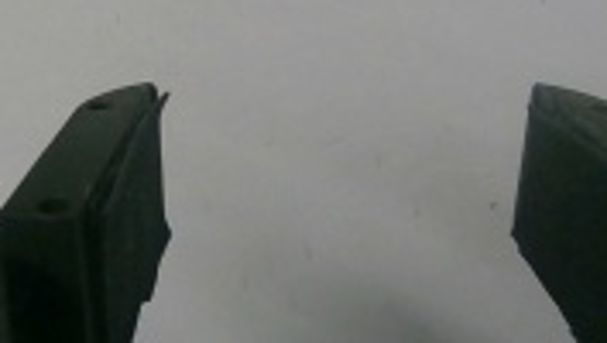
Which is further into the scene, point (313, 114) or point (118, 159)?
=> Point (313, 114).
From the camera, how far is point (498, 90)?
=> 15.4 centimeters.
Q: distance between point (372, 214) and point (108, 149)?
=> 7.0 centimeters.
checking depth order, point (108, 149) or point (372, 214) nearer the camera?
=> Point (108, 149).
